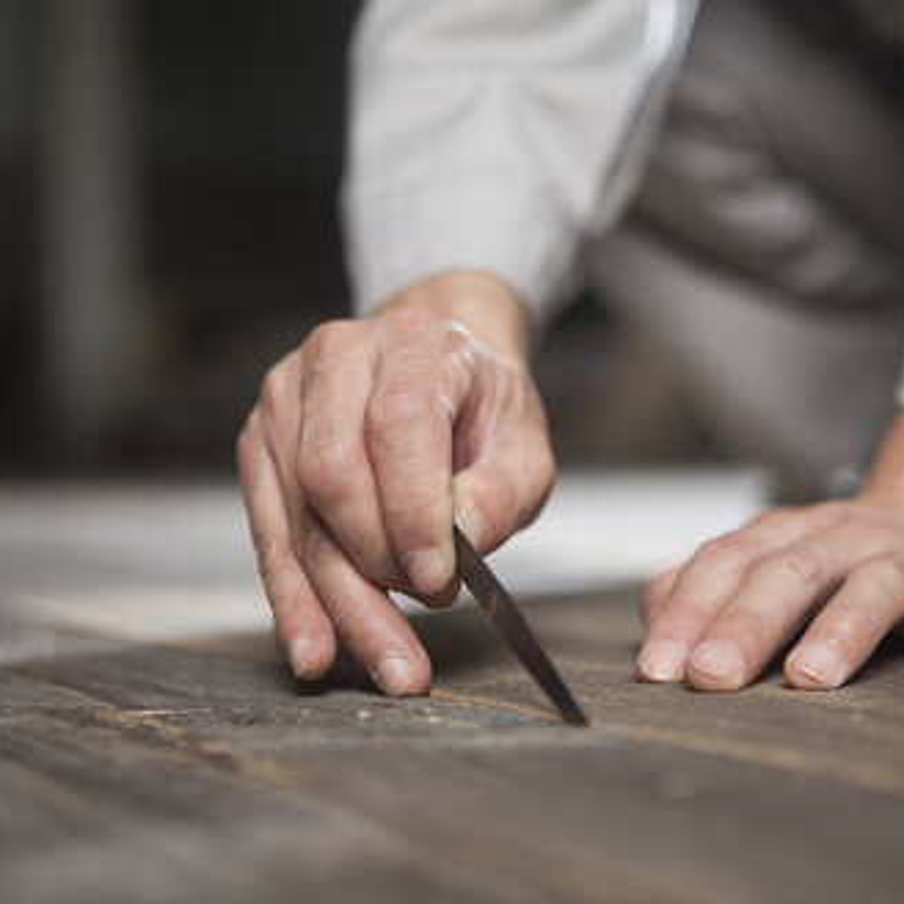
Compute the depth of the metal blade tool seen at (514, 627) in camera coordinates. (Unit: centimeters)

~76.5 centimeters.

